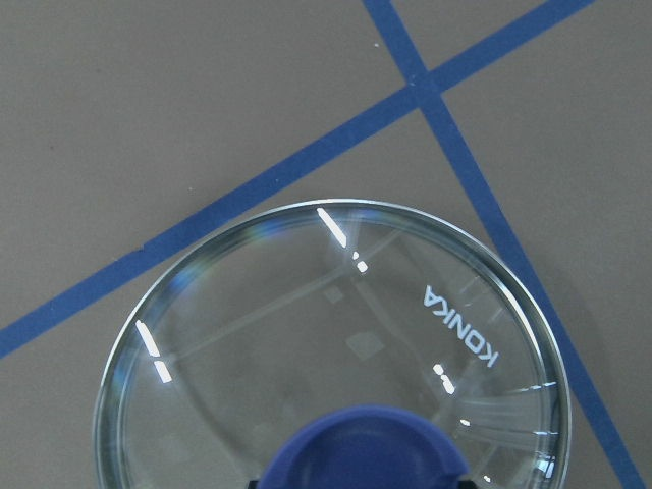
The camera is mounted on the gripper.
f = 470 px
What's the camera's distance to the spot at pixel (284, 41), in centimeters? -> 19.2
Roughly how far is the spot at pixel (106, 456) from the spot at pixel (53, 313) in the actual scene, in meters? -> 0.064
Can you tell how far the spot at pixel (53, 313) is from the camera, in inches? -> 7.8
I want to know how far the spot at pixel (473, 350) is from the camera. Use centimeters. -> 20.5
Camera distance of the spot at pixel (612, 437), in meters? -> 0.222
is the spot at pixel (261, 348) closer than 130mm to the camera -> no
